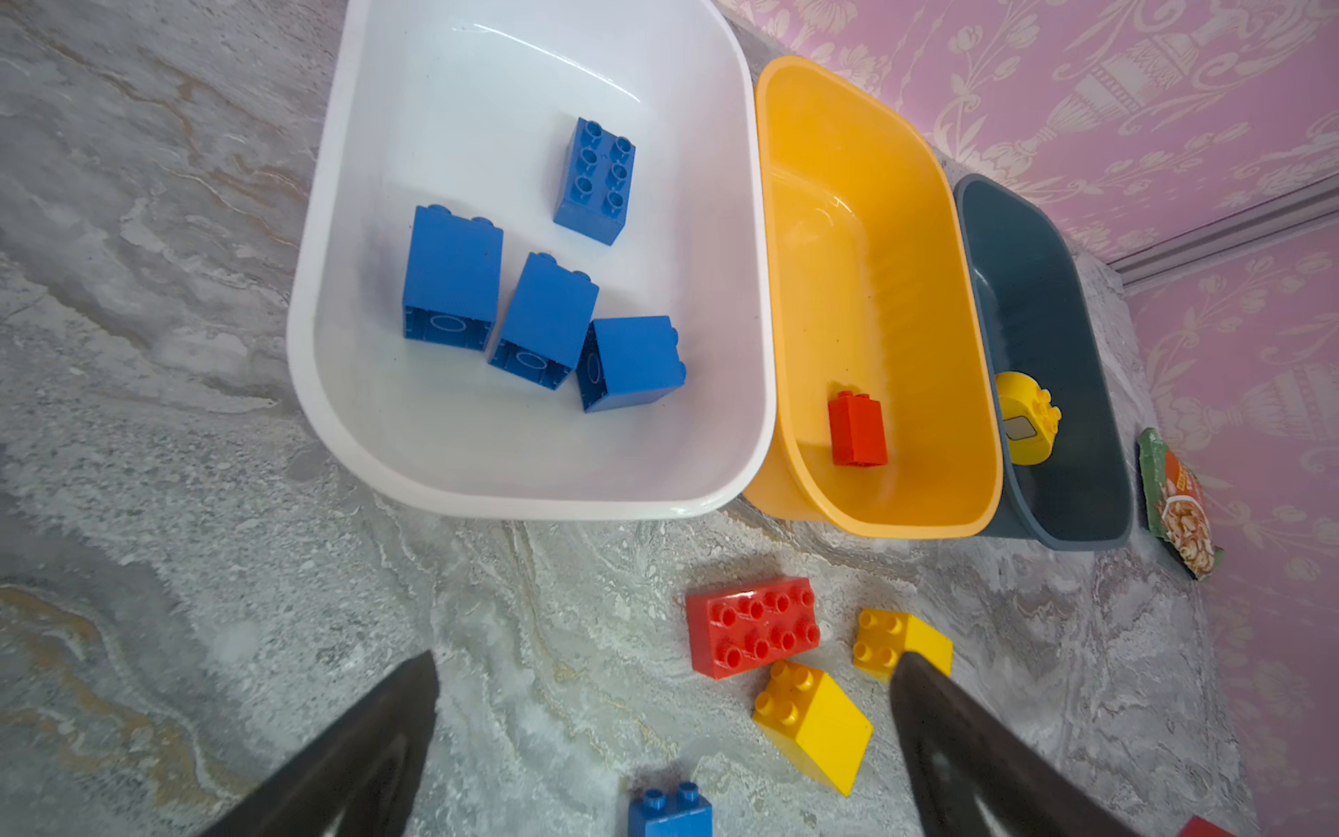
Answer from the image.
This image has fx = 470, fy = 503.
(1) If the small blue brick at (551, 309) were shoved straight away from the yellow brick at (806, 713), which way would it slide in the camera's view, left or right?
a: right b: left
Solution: b
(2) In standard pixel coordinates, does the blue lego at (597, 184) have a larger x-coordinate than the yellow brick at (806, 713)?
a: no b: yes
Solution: a
